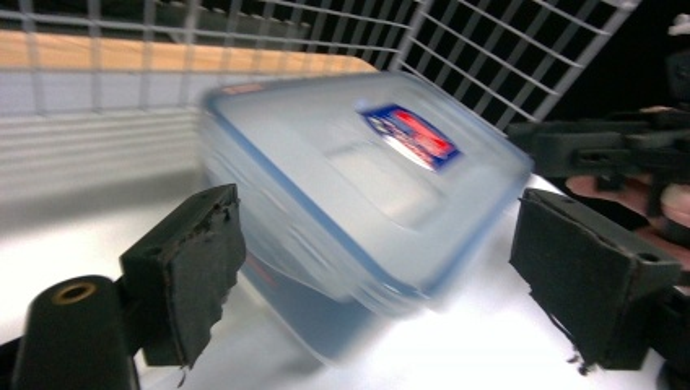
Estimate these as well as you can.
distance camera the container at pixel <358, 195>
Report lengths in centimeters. 13.7cm
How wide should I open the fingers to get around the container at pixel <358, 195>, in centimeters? 12.3cm
